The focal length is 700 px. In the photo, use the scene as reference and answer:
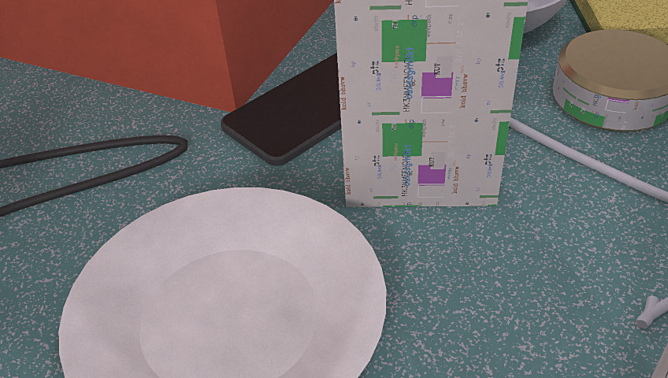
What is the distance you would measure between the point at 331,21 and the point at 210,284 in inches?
11.89

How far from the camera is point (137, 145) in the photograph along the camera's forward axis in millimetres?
502

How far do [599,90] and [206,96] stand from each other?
27.9 cm

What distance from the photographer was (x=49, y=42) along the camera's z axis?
0.559 meters

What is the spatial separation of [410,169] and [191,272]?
0.143 meters

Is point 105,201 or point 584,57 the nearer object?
point 105,201

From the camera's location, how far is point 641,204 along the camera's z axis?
43.3 cm

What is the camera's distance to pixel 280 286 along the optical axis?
0.396m

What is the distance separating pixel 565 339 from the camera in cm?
36.5

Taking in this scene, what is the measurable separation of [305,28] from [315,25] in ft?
0.051

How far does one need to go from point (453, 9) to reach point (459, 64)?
0.108ft

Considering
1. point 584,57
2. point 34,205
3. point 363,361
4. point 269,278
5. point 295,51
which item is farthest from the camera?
point 295,51

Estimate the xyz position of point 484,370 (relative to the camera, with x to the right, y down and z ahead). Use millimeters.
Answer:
(76, 92, 354)

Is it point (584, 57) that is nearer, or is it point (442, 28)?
point (442, 28)

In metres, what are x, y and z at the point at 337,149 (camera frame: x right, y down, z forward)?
(0.002, -0.028, 0.487)

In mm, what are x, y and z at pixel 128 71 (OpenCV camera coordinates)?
(-159, -91, 542)

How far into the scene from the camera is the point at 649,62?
48.2 cm

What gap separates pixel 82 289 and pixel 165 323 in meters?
0.050

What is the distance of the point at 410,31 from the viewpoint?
355 millimetres

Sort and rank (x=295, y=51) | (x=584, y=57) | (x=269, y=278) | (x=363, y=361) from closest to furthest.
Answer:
(x=363, y=361) → (x=269, y=278) → (x=584, y=57) → (x=295, y=51)

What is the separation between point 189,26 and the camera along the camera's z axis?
1.588ft

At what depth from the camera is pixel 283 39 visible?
0.566m

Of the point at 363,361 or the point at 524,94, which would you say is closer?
the point at 363,361
